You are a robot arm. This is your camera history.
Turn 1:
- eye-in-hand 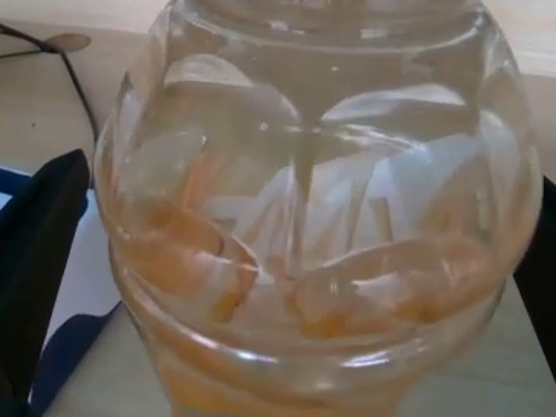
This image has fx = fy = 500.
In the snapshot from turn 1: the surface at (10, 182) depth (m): 0.209
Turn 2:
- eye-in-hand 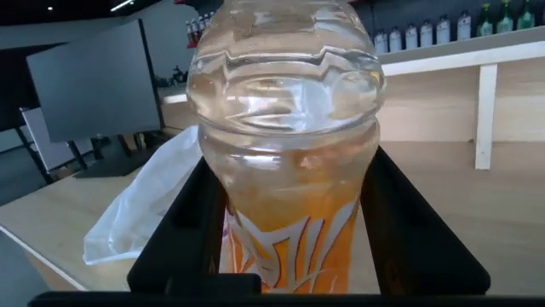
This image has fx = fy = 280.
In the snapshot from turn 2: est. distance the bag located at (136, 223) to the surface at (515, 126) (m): 0.673
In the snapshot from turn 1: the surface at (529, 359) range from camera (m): 0.244
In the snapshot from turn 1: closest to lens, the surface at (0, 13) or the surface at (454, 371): surface at (454, 371)
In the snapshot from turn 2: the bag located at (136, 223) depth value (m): 0.496
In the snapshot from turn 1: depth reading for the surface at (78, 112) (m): 0.384
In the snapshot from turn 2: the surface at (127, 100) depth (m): 0.808
